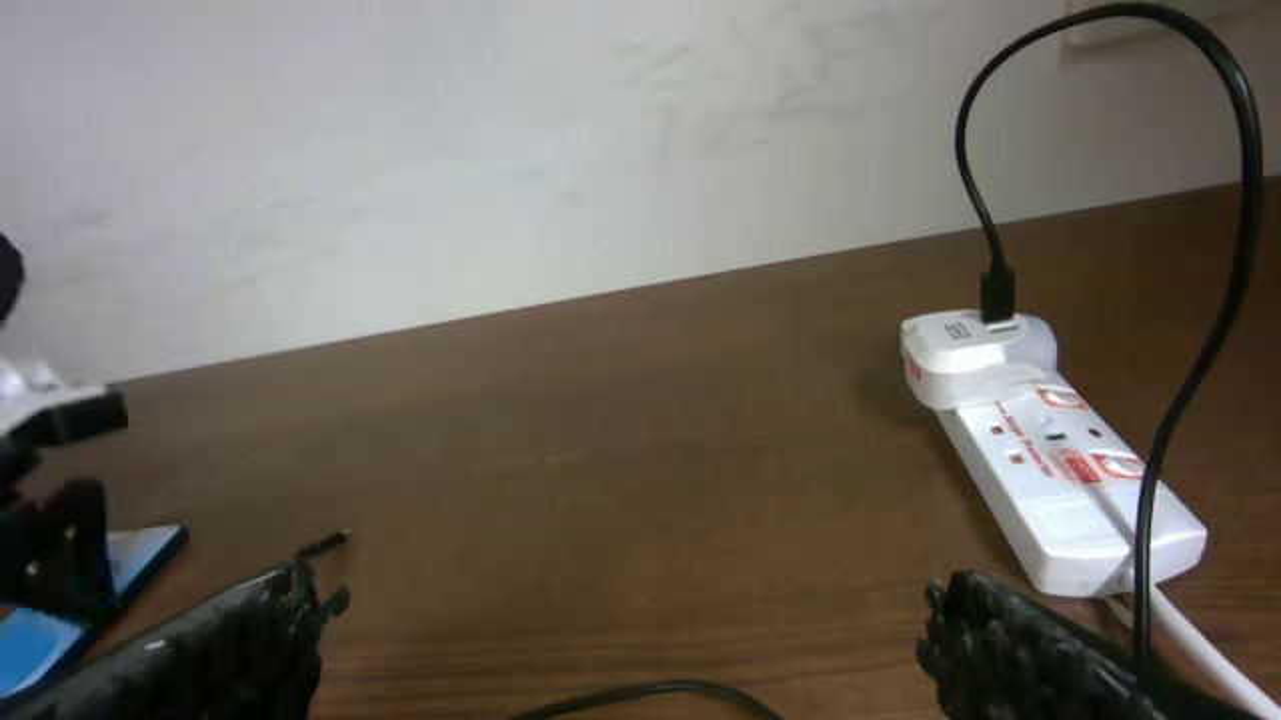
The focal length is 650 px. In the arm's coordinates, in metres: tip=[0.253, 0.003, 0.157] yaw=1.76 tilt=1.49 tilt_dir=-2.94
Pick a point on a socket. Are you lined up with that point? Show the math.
Socket: at (1051, 471)
Where the gripper would land, going straight down: below the image
Gap right in the image ≈ 0.160 m
Gap up in the image ≈ 0.165 m
Image right, in the arm's axes = (cos(yaw), sin(yaw)) = (cos(1.76), sin(1.76)) = (-0.188, 0.982)
Image up, in the arm's axes = (-sin(yaw), cos(yaw)) = (-0.982, -0.188)
Move = gap right * image right + gap up * image up = 0.160 * (-0.188, 0.982) + 0.165 * (-0.982, -0.188) = (-0.192, 0.126) m
Goal = tip + move = (0.253, 0.003) + (-0.192, 0.126) = (0.061, 0.129) m
Length of the move = sqrt((-0.192)^2 + 0.126^2) = 0.230 m
Lined up (within 0.02 m)? 0.230 >= 0.02, so no
